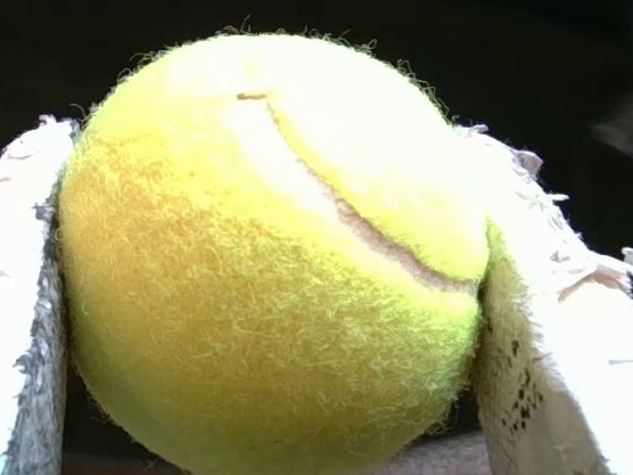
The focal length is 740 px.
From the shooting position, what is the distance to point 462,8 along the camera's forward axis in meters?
0.332

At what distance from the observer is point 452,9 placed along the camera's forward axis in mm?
332

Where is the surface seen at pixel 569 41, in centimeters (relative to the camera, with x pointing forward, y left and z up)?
(33.7, -10.9, 8.6)

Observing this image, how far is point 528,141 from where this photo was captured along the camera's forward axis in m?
0.328

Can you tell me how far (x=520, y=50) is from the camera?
33.3cm

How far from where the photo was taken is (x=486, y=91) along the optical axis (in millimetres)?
329

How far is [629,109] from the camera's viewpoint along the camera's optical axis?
0.335 m

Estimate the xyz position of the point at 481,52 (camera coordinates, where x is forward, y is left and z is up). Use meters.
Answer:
(0.331, -0.070, 0.081)

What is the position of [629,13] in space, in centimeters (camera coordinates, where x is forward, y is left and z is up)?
(34.1, -13.5, 10.0)

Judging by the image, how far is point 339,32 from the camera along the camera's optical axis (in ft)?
1.062

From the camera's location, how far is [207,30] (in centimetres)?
31.6

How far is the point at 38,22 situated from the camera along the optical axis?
1.003ft
